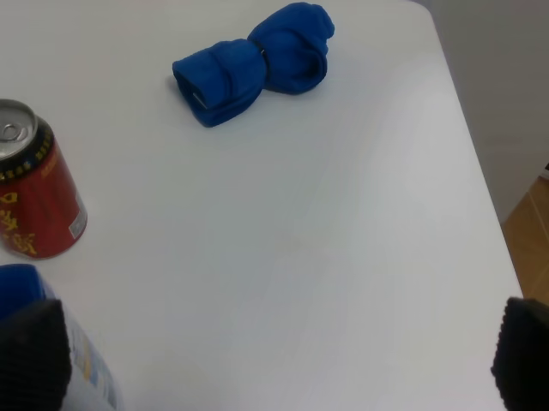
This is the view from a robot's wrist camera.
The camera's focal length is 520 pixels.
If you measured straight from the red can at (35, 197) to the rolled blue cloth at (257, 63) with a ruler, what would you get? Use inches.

9.4 in

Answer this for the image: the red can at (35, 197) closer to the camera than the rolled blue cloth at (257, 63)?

yes

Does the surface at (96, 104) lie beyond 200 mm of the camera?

yes

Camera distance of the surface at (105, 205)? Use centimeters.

44.4 cm

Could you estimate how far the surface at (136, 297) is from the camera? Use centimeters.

39.0 cm

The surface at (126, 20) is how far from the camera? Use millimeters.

610 mm

